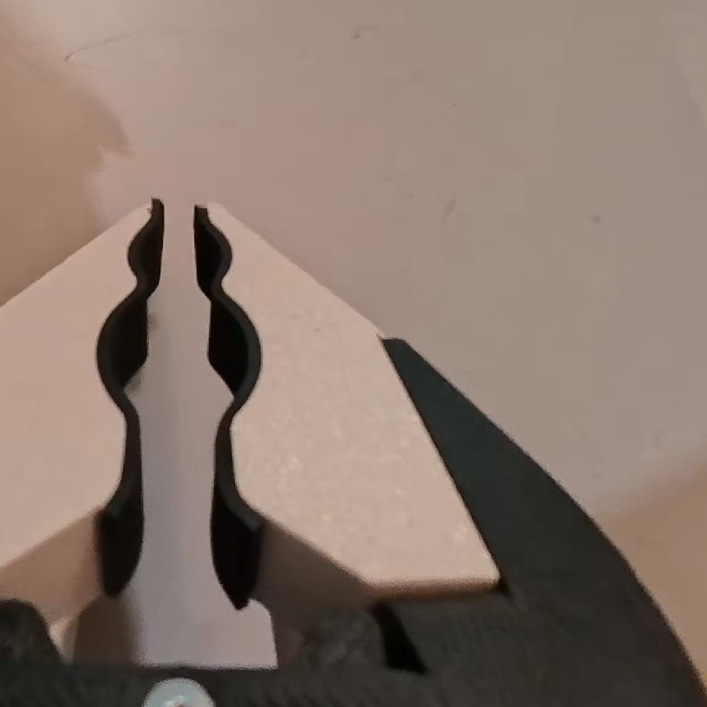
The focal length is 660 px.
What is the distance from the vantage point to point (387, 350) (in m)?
0.10

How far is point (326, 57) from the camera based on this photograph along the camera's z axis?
0.671 feet

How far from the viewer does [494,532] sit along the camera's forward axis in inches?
3.04

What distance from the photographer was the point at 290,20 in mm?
199

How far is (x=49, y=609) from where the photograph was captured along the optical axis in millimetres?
68

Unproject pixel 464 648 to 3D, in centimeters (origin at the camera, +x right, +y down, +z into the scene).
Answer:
(0.8, 2.5, 6.7)

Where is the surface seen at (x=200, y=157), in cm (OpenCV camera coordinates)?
(-4.3, -5.5, 17.4)

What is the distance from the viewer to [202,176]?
174 millimetres

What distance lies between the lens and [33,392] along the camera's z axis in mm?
78

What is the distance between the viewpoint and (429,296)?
21.3 cm

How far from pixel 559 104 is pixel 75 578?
24.9 cm

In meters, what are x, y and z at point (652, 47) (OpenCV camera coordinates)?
(0.119, -0.131, 0.301)

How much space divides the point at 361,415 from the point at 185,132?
0.12 m

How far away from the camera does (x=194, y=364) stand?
16.6 cm
